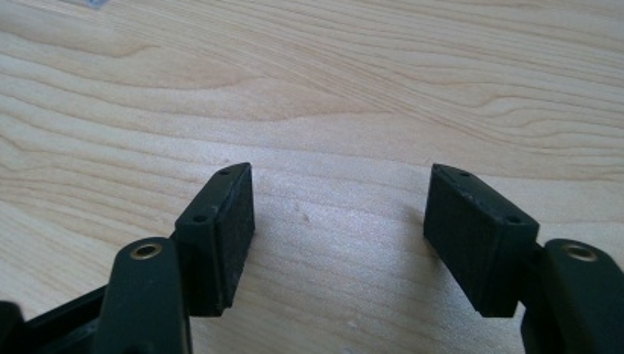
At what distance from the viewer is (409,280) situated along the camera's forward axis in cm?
9.9

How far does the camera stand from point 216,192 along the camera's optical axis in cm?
7.5

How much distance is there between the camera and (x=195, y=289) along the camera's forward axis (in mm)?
67

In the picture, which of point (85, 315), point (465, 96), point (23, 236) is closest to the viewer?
point (85, 315)

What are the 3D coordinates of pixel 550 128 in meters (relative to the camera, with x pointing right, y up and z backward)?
(0.093, 0.019, -0.128)

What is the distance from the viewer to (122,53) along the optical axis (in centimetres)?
14.5

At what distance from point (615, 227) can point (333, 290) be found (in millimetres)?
97

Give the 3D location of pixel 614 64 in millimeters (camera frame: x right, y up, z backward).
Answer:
(135, 50, -146)

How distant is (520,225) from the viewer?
2.47 inches

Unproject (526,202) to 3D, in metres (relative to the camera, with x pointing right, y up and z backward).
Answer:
(0.074, -0.009, -0.112)

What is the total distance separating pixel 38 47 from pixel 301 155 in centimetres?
13.3

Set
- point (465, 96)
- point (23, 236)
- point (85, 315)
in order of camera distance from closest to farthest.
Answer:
1. point (85, 315)
2. point (23, 236)
3. point (465, 96)

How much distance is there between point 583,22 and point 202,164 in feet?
0.63

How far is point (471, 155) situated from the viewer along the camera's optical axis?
121mm

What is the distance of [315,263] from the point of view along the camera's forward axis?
0.10m

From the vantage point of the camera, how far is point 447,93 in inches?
5.35

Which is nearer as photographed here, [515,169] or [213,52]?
[515,169]

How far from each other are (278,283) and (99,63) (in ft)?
0.41

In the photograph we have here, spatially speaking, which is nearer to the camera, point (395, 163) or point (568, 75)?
point (395, 163)

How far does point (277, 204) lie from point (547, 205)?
0.303ft

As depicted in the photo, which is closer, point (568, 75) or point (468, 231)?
point (468, 231)

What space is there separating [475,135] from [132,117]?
0.438 ft

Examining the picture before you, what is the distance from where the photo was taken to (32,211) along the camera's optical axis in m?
0.11
